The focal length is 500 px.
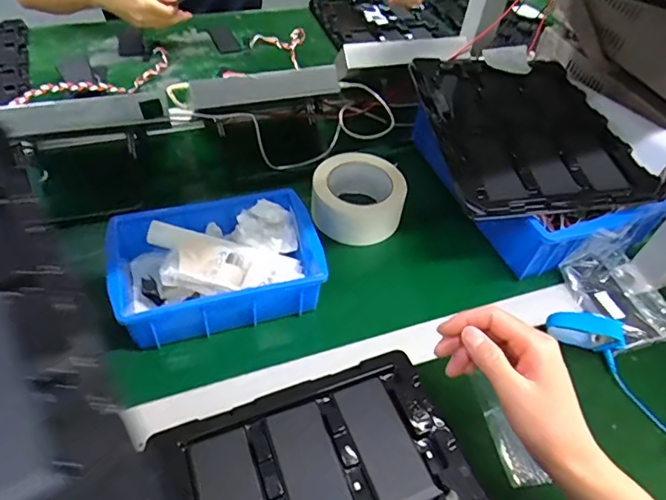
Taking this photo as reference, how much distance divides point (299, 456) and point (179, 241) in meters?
0.238

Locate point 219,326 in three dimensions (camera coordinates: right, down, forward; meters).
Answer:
(-0.112, 0.075, 0.494)

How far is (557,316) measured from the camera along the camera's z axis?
519 millimetres

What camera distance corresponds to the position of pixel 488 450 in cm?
44.6

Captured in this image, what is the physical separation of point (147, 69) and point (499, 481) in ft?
2.394

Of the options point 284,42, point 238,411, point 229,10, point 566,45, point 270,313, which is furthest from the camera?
point 229,10

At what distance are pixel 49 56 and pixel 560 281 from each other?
81.7cm

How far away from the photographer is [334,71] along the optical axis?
64.6cm

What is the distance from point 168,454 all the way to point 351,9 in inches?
34.39

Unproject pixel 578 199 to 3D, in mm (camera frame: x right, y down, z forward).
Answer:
(261, -53, 532)

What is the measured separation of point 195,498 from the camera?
1.136 feet

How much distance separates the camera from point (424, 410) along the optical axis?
0.399 meters

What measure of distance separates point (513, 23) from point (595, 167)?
57.5 centimetres

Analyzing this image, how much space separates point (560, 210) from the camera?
0.520 meters

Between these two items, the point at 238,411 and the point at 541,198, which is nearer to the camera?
the point at 238,411

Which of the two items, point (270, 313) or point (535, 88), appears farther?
point (535, 88)

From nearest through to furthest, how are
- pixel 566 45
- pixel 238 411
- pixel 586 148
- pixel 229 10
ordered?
pixel 238 411 → pixel 586 148 → pixel 566 45 → pixel 229 10

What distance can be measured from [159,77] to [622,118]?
0.657m

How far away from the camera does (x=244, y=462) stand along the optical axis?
0.367 metres

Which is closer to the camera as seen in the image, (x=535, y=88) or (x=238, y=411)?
(x=238, y=411)

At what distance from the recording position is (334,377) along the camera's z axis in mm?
415

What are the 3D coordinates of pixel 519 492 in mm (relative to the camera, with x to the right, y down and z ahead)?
(157, 205, 422)

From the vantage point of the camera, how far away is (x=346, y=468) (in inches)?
14.53
